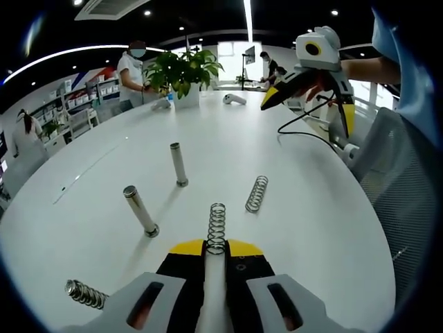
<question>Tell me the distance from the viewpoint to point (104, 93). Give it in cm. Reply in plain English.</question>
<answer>Roughly 343.6cm from the viewpoint.</answer>
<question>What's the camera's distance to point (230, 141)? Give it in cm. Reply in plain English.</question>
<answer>Around 30.3cm.</answer>
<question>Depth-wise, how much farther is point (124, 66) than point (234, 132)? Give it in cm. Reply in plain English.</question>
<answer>49.3cm farther.</answer>
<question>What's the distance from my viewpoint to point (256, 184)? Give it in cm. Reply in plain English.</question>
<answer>17.4cm or so.</answer>
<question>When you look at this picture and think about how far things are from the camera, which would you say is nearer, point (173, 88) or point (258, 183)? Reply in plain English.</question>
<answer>That's point (258, 183).</answer>
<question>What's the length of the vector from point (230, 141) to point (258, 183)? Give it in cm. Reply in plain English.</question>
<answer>15.0cm</answer>
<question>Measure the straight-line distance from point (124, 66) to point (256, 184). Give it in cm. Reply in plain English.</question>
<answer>~145.8cm</answer>
